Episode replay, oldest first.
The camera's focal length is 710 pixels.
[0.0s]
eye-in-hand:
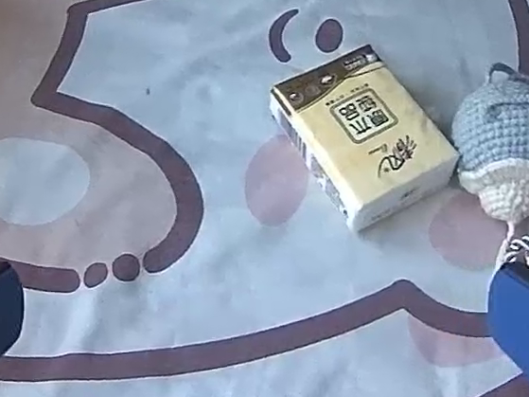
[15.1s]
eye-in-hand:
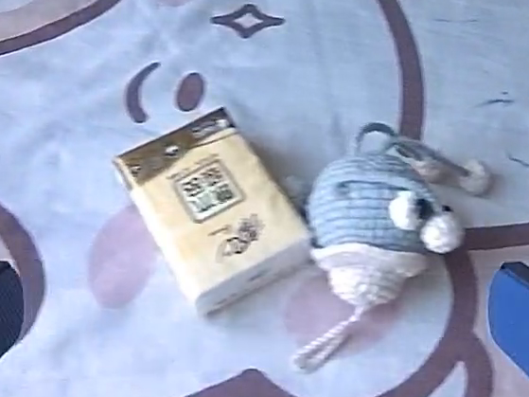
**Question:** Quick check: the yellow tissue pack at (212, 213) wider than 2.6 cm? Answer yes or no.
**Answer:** Yes

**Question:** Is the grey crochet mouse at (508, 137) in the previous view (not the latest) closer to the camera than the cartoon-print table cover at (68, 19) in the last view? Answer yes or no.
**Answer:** Yes

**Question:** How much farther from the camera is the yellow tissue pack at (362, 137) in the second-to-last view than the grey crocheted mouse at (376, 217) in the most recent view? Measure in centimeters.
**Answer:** 4.3

